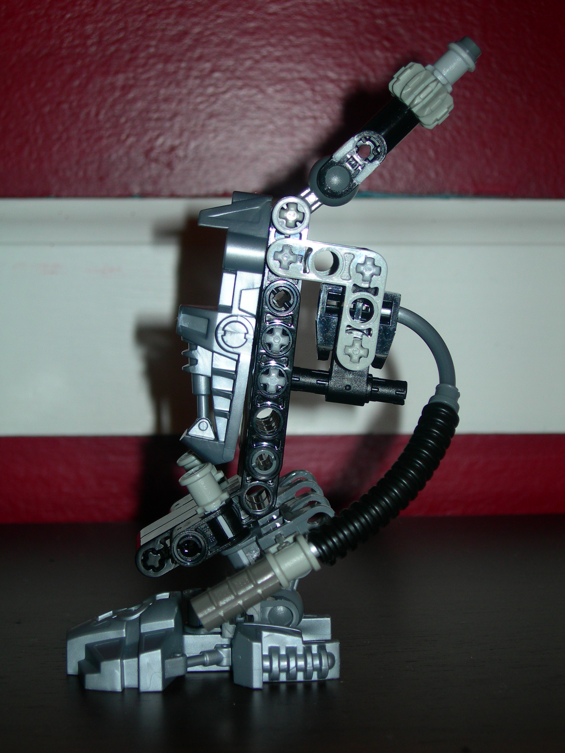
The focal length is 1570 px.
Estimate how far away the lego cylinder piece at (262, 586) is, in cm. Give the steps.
Edges: (198, 618), (313, 548)
True size ≈ 2.5 cm
Size in pixels = √((313 − 198)² + (618 − 548)²) = 135 px
Depth = focal length × true size ÷ size in pixels = 1570 × 2.5 ÷ 135 = 29.1 cm
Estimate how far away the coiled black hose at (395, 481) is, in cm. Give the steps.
Edges: (455, 411), (320, 561)
True size ≈ 3.8 cm
Size in pixels = √((455 − 320)² + (561 − 411)²) = 202 px
Depth = focal length × true size ÷ size in pixels = 1570 × 3.8 ÷ 202 = 29.5 cm
